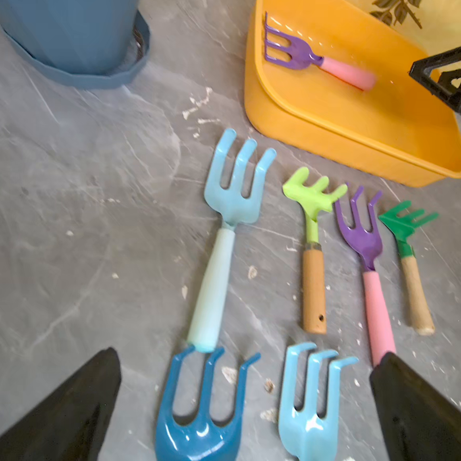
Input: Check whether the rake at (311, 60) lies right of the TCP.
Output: Yes
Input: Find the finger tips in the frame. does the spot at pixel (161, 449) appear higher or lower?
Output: Lower
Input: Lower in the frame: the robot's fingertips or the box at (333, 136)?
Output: The robot's fingertips
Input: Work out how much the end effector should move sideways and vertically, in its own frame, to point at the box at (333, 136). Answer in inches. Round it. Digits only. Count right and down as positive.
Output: (4, -1)
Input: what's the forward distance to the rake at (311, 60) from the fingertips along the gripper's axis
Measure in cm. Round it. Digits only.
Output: 41
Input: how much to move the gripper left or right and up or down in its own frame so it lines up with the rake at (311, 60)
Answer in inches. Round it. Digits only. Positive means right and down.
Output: (4, -4)
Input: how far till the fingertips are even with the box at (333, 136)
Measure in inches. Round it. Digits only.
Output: 10
